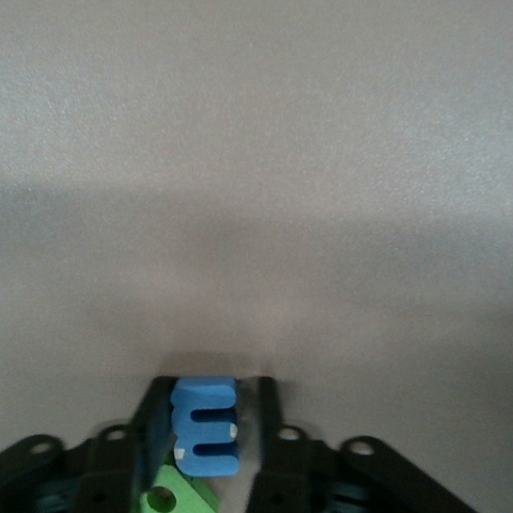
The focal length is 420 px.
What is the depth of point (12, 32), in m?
0.133
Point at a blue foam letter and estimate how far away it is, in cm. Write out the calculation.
Location: (206, 426)
Endpoints: (202, 377), (205, 475)
Apparent span = √((205 − 202)² + (475 − 377)²) = 98 px
True span ≈ 3.6 cm
Depth = focal length × true span / apparent span = 420 × 3.6 / 98 = 15.4 cm
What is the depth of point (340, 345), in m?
0.151
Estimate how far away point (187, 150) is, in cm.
13.9
